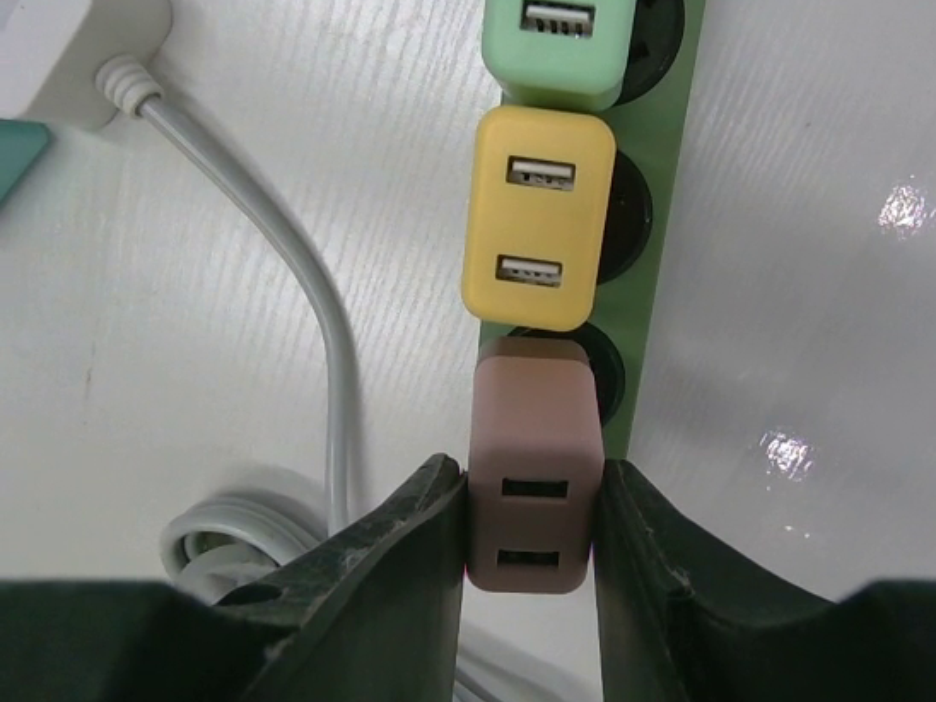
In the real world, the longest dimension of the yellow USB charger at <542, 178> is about 3.9 centimeters.
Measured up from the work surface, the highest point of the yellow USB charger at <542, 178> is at 7.7 centimeters.
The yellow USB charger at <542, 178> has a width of 2.5 centimeters.
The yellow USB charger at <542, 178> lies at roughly 12.6 centimeters from the camera.
